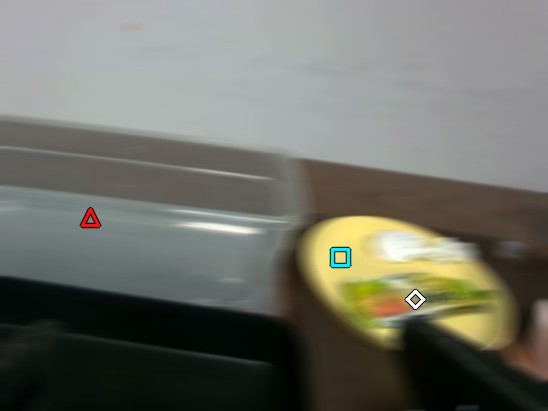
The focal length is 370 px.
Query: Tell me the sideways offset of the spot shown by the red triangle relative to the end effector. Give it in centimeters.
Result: 10.2 cm left.
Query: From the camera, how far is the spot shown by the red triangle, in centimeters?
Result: 27.4 cm.
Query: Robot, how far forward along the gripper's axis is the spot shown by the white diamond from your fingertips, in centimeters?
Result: 19.8 cm.
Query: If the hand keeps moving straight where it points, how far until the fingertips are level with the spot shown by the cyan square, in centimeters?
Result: 25.5 cm.
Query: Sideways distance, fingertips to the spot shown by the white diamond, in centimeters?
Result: 17.3 cm right.
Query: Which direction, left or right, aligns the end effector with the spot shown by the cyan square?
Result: Right.
